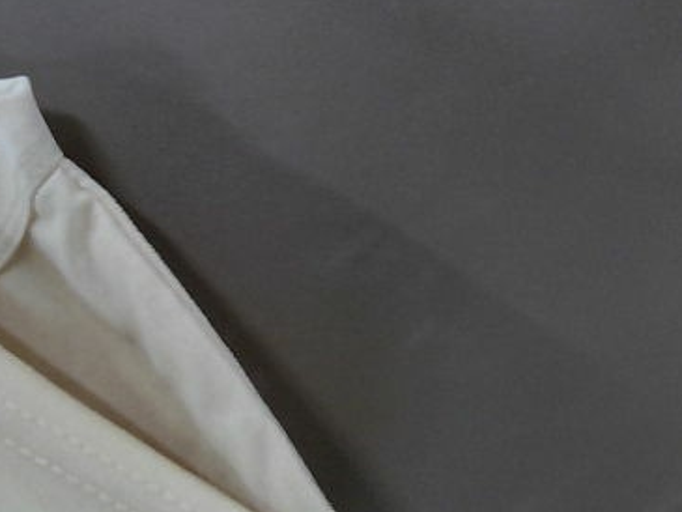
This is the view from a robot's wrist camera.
How far is the spot at (x=256, y=320) from me, looking through this camera, in m? A rough figure will do. Number only.
0.20

Determine the distance from the spot at (x=423, y=94) to the spot at (x=139, y=496). Answer in m. A rough figure will do. Number only.
0.10

Guess how far the spot at (x=468, y=322) is from the lens. Answer in m. A rough figure will do. Number only.
0.19

